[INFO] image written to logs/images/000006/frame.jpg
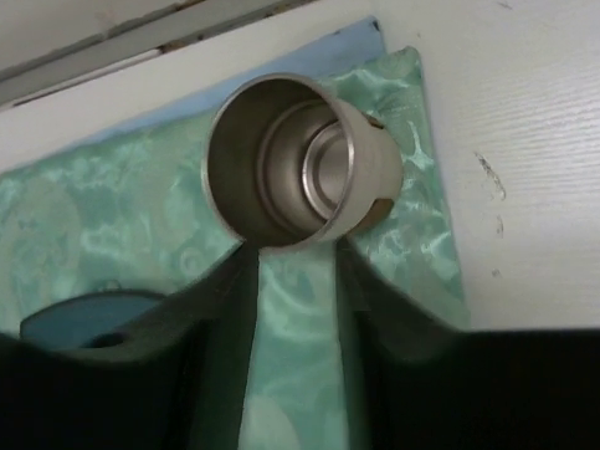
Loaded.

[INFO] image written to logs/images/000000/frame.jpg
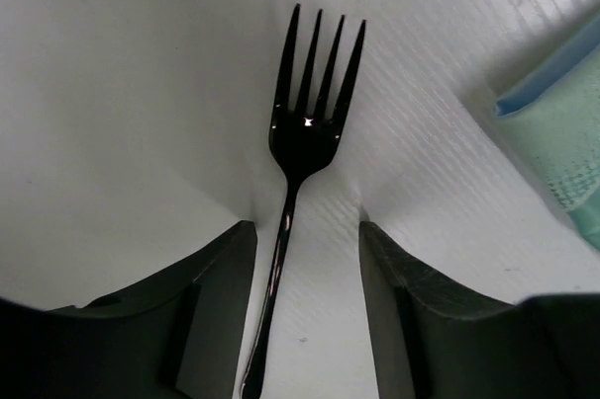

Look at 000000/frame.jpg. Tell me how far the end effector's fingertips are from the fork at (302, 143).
0.037 meters.

